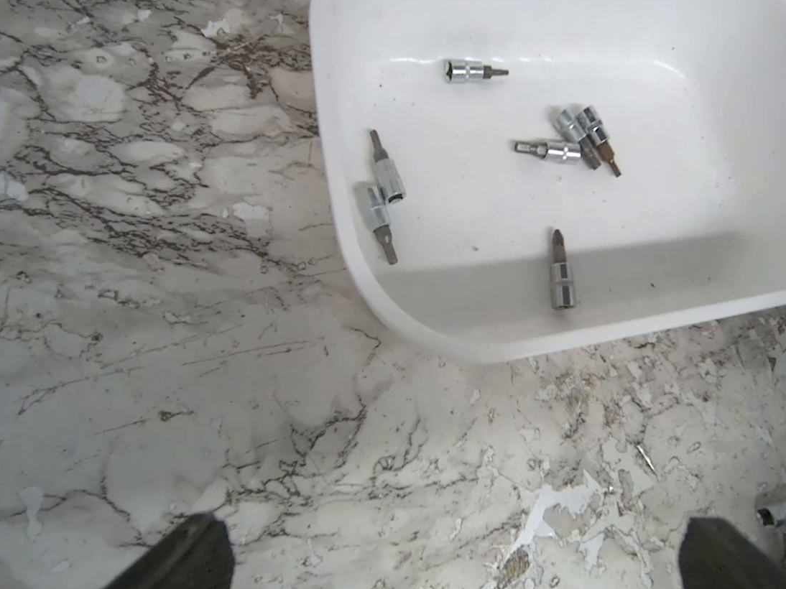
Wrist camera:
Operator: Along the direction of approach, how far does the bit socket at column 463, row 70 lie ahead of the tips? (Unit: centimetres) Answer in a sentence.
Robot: The gripper's remaining advance to be level with the bit socket at column 463, row 70 is 19.9 cm.
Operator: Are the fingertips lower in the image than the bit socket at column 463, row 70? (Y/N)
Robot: Y.
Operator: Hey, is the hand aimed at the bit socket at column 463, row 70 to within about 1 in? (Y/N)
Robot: N
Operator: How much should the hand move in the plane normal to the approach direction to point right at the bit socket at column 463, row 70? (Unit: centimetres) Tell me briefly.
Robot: You'd move 0.6 cm to the right and 6.0 cm up.
